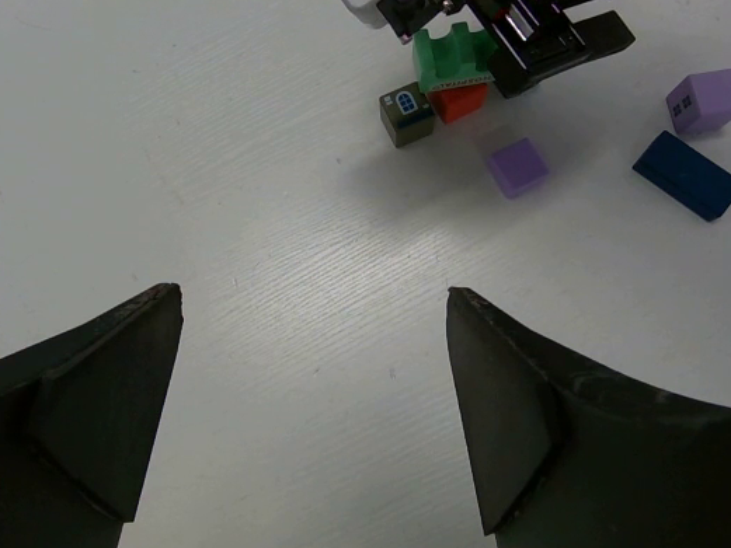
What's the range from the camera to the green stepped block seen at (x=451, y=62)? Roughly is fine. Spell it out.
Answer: Thirty-five centimetres
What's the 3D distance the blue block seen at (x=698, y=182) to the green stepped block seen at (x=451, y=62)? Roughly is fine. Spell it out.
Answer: Eighteen centimetres
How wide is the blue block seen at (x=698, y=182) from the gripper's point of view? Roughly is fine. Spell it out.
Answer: Three centimetres
